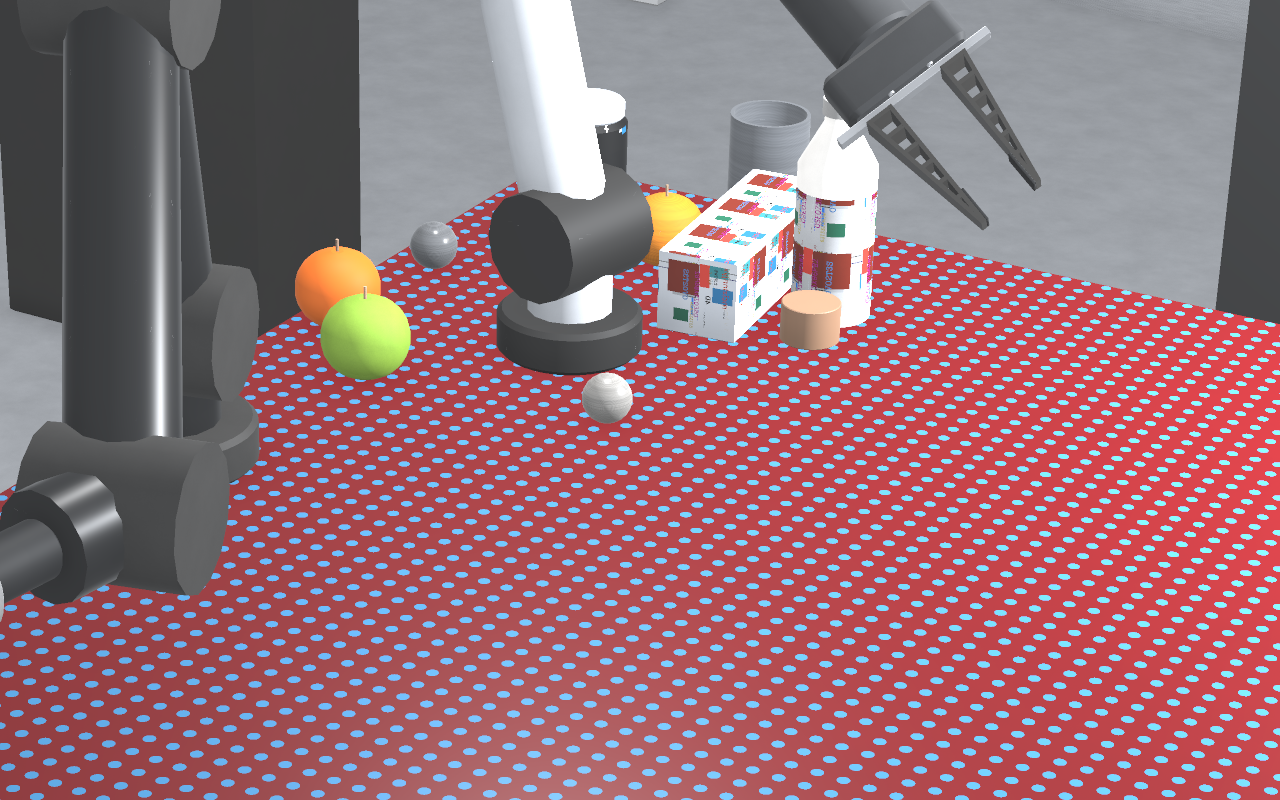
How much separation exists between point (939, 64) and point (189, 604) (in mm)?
643

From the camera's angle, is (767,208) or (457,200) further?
(457,200)

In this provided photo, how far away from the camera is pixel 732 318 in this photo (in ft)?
8.535

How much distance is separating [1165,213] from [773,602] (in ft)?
8.522

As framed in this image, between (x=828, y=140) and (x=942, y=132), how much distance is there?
2.411 meters

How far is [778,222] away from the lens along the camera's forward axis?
2.664 m

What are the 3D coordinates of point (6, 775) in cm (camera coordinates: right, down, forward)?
(-38.8, 23.0, 199.1)

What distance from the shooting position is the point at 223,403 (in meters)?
2.400

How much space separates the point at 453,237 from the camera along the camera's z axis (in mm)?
2720

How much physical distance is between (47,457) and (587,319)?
627 mm

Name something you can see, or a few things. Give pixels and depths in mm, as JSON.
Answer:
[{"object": "ball", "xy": [607, 398], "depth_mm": 2445}]

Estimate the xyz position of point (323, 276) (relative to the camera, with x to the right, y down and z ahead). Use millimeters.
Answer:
(-251, -98, 2578)

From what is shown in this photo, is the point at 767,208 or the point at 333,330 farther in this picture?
the point at 767,208

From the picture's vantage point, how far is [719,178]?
15.659 ft

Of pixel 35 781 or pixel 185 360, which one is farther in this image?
pixel 185 360

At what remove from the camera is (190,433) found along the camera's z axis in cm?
234.8

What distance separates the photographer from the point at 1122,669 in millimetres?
2148

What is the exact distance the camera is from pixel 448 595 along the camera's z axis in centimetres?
221.5
